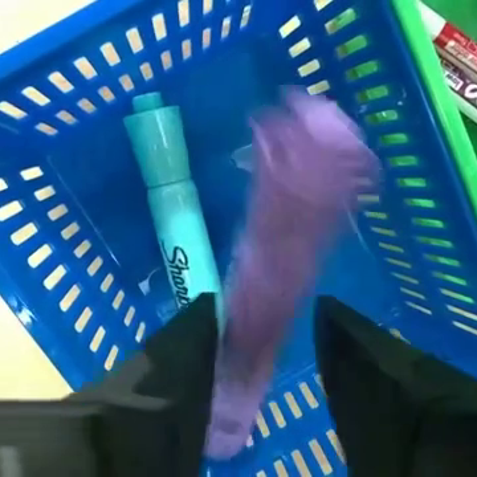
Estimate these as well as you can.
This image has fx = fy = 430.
Getting the TCP in line with the teal marker seen at 171,227 takes 30 millimeters left and 12 millimeters up.
Relative to where the gripper currently aims, the blue basket seen at 45,158 lies 71 millimeters left and 34 millimeters up.
In the gripper's forward direction, the gap from the tips to the teal marker seen at 171,227 measures 36 millimeters.
The blue basket seen at 45,158 appears at a camera distance of 138 millimeters.
